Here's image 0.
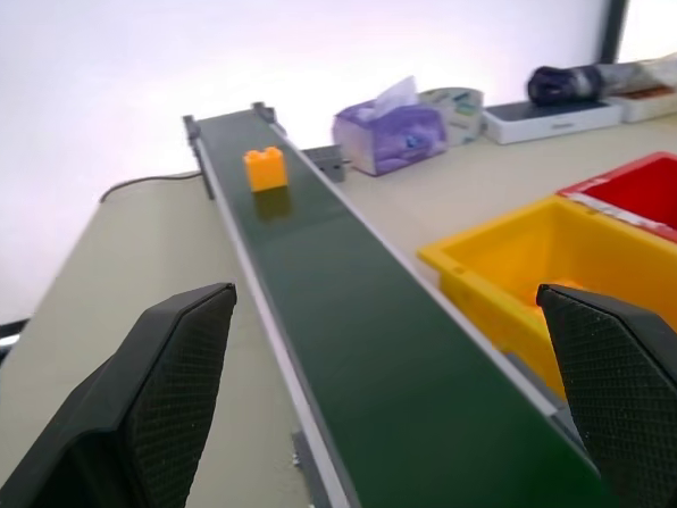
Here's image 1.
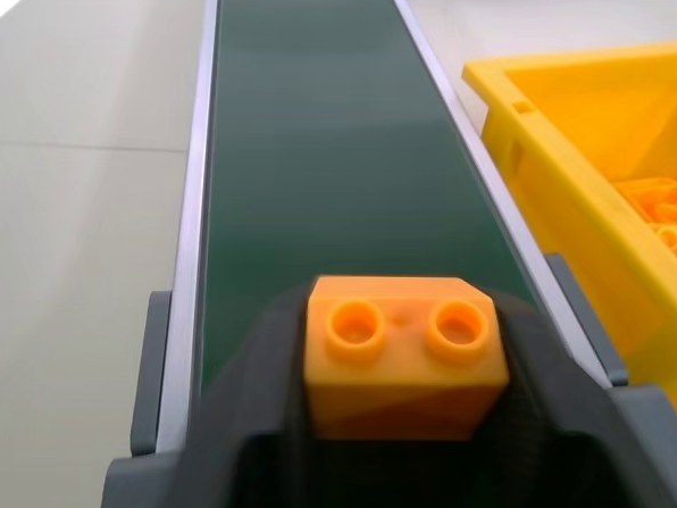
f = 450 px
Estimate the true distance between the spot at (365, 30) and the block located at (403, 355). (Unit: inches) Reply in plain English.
Straight-line distance, the spot at (365, 30) to the block located at (403, 355): 6.6 in.
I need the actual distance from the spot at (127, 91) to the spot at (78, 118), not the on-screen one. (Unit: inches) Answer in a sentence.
The distance separating the spot at (127, 91) and the spot at (78, 118) is roughly 1.4 in.
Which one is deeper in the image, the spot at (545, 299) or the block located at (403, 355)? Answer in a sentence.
Comparing the block located at (403, 355) with the spot at (545, 299), the object at greater depth is the spot at (545, 299).
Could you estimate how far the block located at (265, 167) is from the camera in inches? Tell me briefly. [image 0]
The depth of the block located at (265, 167) is 14.8 in.
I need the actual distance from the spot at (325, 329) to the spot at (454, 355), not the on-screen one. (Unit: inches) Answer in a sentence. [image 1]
distance from the spot at (325, 329) to the spot at (454, 355) is roughly 0.8 in
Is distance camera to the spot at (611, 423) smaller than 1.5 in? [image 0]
no
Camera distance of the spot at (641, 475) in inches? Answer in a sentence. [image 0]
Measured from the camera, the spot at (641, 475) is 2.6 in away.
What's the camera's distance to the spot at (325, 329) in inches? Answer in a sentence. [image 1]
Seen from the camera, the spot at (325, 329) lies at a depth of 2.6 in.
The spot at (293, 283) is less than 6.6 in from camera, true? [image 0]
no
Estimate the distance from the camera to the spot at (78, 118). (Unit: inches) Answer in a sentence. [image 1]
The spot at (78, 118) lies at roughly 10.3 in from the camera.
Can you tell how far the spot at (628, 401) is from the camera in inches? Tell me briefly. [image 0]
The spot at (628, 401) sits 2.7 in from the camera.
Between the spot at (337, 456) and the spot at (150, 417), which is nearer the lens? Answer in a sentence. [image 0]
Between the spot at (337, 456) and the spot at (150, 417), the nearer to the camera turns out to be the spot at (150, 417).
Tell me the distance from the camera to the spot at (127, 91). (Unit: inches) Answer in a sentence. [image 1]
The spot at (127, 91) lies at roughly 11.0 in from the camera.
